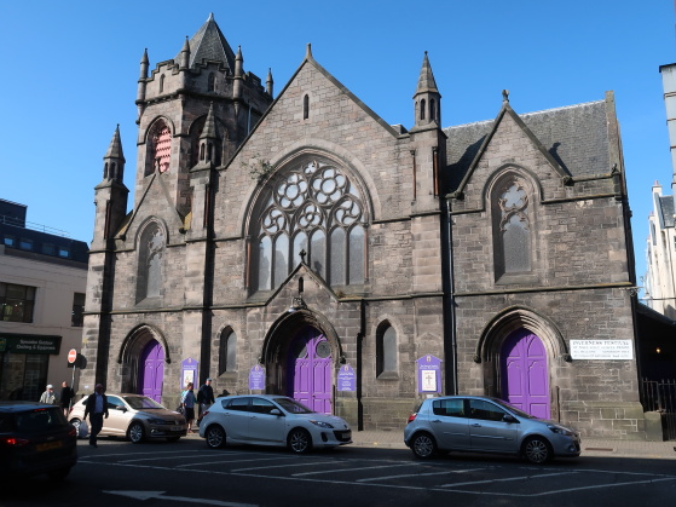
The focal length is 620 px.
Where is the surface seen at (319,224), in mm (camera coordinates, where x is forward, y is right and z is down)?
(24393, -702, -1138)

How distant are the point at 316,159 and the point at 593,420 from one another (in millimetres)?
13786

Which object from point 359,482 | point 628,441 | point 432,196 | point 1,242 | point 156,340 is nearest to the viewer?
point 359,482

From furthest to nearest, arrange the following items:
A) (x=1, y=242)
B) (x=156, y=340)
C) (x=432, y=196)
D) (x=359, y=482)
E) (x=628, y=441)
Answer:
(x=1, y=242)
(x=156, y=340)
(x=432, y=196)
(x=628, y=441)
(x=359, y=482)

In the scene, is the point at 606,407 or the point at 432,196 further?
the point at 432,196

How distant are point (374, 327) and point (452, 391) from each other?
3.51 meters

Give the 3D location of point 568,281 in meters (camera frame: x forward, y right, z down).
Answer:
(19.37, 7.23, 0.87)

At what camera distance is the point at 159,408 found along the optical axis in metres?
19.6

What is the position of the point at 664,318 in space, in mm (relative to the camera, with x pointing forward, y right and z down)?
(27524, 14582, 2913)

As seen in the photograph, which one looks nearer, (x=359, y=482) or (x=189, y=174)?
(x=359, y=482)

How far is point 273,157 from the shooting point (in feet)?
84.0

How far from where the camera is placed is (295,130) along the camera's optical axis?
25320 millimetres

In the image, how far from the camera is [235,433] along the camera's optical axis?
16582 mm

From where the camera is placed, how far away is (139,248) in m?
28.1

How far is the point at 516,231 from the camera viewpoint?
68.1 ft

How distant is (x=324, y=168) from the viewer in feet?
81.0

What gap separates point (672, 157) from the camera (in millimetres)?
26947

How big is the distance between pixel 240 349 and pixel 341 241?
18.6 ft

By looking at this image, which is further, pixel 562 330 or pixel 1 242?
pixel 1 242

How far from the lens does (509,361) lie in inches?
802

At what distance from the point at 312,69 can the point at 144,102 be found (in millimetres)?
10366

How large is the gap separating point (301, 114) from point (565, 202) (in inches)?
437

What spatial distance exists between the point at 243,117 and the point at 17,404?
865 inches
